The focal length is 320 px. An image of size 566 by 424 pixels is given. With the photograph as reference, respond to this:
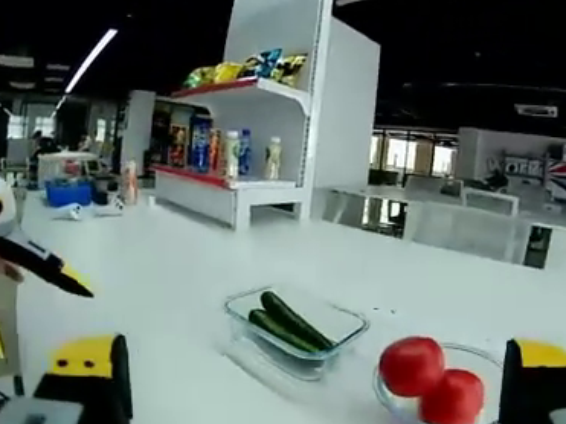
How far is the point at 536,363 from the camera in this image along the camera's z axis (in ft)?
0.22

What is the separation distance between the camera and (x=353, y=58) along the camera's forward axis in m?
3.16

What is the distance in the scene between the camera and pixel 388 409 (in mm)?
312

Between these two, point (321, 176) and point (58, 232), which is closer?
point (58, 232)

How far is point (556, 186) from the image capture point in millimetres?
5383

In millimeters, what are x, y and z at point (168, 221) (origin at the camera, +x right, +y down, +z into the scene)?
(-423, 41, 1137)

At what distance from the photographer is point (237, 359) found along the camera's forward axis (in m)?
0.41

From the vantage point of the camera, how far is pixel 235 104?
4.640 ft

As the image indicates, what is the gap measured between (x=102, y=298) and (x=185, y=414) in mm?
323

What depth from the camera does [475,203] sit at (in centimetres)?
194.5

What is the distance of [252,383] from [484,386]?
274mm

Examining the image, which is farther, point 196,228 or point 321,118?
point 321,118

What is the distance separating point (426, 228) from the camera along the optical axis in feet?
3.78

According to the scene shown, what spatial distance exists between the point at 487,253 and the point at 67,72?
311.68 inches

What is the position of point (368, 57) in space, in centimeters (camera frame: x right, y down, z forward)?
(97.9, -182.0, 337.2)

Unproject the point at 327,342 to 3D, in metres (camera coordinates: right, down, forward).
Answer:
(0.057, 0.180, 0.415)

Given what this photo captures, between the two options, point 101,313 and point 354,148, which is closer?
point 101,313

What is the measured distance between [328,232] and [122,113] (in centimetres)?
739.0

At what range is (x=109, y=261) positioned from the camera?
694 millimetres

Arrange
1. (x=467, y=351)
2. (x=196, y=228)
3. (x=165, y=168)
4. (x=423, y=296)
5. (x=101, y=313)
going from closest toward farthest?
(x=467, y=351) < (x=101, y=313) < (x=423, y=296) < (x=196, y=228) < (x=165, y=168)

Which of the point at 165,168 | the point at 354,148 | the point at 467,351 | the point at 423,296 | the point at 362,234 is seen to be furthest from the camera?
the point at 354,148

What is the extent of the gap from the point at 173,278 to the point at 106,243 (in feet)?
1.02

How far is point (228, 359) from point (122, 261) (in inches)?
17.23
